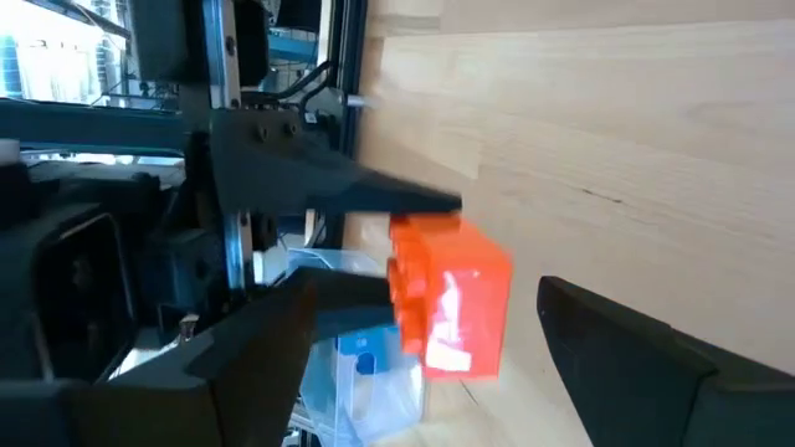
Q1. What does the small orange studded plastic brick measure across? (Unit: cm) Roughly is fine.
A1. 3 centimeters

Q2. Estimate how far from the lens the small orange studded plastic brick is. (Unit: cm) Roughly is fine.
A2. 10 centimeters

